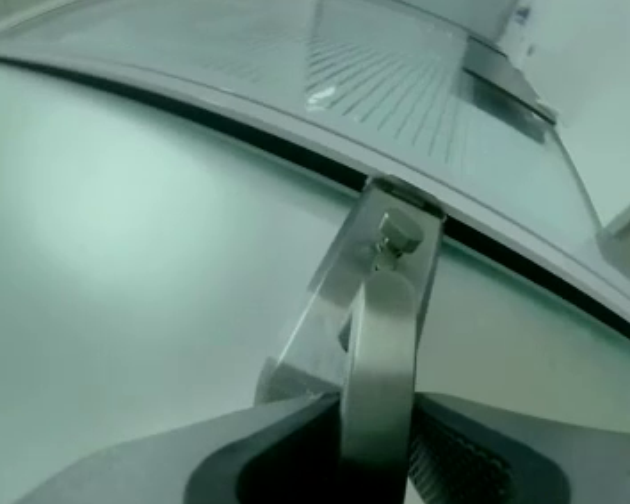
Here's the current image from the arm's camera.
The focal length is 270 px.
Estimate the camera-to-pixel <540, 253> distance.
roughly 7.1 inches
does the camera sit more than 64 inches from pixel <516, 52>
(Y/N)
N
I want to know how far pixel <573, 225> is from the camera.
roughly 9.9 inches
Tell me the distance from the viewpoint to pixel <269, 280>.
roughly 6.4 inches
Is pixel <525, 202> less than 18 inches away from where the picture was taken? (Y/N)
Y
